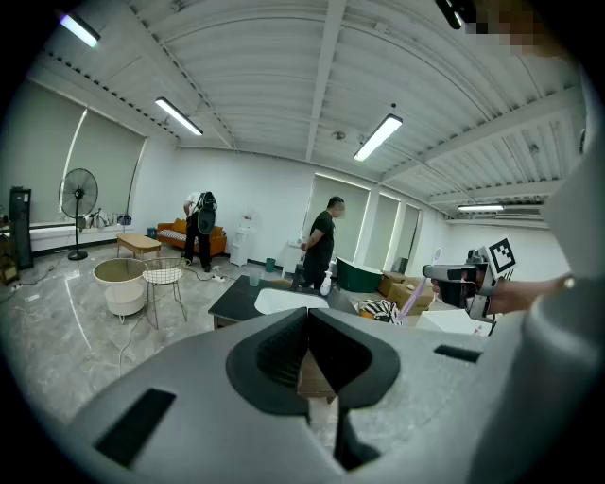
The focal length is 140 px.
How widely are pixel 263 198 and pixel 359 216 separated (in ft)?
8.04

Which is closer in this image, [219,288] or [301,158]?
[219,288]

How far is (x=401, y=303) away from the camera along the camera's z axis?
2288mm

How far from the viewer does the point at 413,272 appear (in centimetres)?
364.4

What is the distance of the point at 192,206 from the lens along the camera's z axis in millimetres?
2073

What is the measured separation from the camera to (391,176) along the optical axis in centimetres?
270.9

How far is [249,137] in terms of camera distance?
8.802 ft

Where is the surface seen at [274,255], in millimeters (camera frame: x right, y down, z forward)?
(-692, 378, 3364)

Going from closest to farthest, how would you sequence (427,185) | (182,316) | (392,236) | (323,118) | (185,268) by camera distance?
(182,316) → (323,118) → (185,268) → (427,185) → (392,236)

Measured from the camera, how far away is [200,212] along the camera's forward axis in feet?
6.64

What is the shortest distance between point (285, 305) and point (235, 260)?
8.477ft

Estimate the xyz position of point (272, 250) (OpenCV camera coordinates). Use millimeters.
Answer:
(-734, 263, 3352)

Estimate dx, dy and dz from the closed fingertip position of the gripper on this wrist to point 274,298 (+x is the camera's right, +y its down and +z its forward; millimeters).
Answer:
(-182, 298, 706)

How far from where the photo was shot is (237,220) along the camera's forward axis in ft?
10.61

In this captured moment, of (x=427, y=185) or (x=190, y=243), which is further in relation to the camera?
(x=427, y=185)

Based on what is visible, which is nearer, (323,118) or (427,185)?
(323,118)

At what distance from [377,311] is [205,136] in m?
4.88

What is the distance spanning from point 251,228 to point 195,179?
81.85 inches

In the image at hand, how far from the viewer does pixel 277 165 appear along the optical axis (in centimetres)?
318.1

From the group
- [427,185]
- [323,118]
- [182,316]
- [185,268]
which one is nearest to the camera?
[182,316]

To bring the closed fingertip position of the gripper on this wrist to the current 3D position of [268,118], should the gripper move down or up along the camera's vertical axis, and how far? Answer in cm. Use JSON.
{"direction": "up", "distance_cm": 210.3}

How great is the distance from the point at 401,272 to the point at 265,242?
13.708 ft

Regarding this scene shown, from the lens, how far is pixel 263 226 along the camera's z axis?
3.29m

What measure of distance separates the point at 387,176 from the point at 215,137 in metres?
4.25

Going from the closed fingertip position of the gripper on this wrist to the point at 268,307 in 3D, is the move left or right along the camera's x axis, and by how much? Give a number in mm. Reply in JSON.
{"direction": "left", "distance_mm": 192}

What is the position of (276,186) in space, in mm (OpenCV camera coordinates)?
(-639, -1261, 3230)

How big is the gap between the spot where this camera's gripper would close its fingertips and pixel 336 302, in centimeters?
90.6
